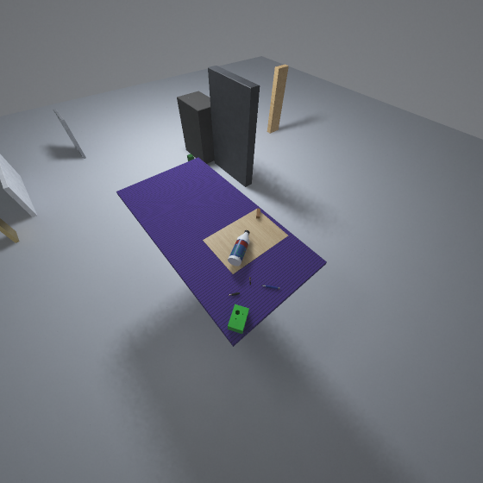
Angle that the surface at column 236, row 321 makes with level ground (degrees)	0
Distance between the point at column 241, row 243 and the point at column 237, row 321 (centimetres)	37.8
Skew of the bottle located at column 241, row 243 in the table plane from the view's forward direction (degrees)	17
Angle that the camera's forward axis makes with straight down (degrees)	37
